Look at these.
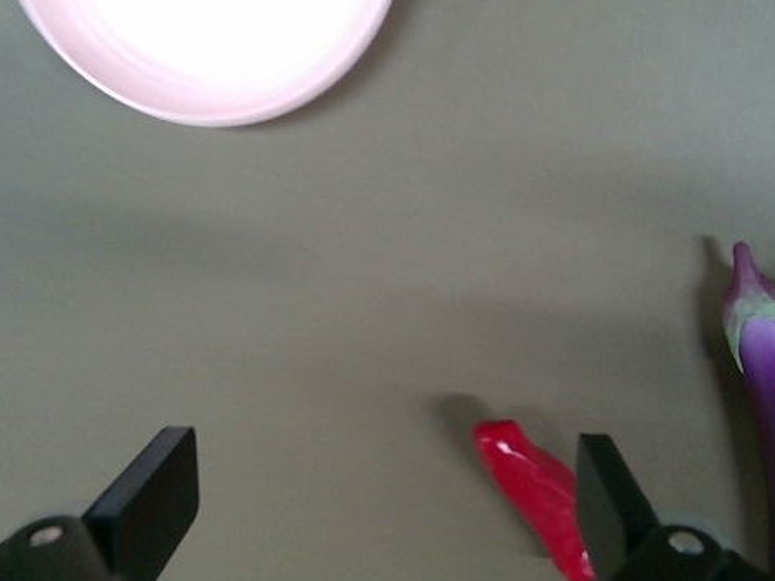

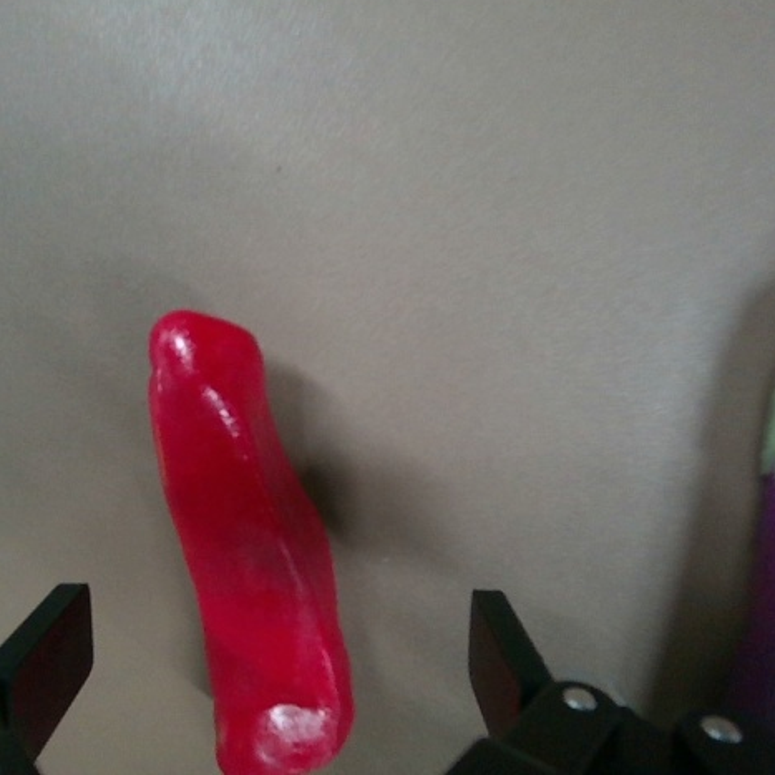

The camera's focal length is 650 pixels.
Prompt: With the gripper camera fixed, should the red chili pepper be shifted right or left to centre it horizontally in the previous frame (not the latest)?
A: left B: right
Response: A

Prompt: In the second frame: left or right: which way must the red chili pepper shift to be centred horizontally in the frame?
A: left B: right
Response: B

